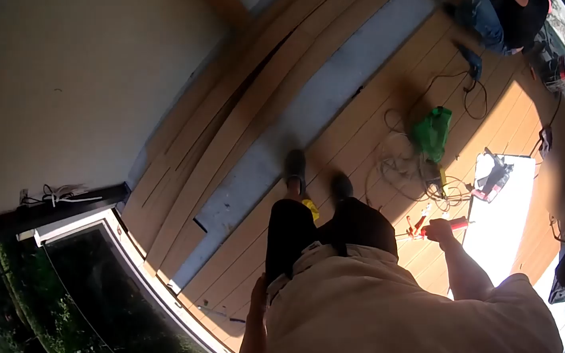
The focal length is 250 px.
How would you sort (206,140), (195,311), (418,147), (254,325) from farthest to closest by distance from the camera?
1. (195,311)
2. (206,140)
3. (418,147)
4. (254,325)

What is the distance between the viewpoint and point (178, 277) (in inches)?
72.02

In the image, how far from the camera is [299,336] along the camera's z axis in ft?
0.813

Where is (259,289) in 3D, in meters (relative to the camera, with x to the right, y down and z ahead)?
(-0.069, 0.317, 0.634)

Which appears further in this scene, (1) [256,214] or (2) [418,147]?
(1) [256,214]

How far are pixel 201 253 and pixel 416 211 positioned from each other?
1.551 meters

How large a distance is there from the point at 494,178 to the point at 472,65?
2.473 ft

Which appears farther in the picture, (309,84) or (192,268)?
(192,268)

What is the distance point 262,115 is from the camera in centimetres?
150.1

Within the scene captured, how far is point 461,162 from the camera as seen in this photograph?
4.035 ft

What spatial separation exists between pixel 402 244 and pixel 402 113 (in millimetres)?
813

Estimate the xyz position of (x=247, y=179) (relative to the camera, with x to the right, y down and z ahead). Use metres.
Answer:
(-0.231, 0.022, 1.593)

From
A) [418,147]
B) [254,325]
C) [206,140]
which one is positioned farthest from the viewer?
[206,140]

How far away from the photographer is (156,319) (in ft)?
7.362

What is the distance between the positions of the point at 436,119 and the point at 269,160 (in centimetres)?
103.0

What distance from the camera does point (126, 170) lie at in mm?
1735

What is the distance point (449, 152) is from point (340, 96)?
764 mm

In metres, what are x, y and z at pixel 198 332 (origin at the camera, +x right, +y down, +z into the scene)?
(-0.792, 1.408, 1.796)

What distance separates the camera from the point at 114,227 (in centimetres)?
182.5

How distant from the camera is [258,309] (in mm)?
578

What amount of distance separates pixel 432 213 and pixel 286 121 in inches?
42.87

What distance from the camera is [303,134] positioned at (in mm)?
1450

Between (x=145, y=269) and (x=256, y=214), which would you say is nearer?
(x=256, y=214)
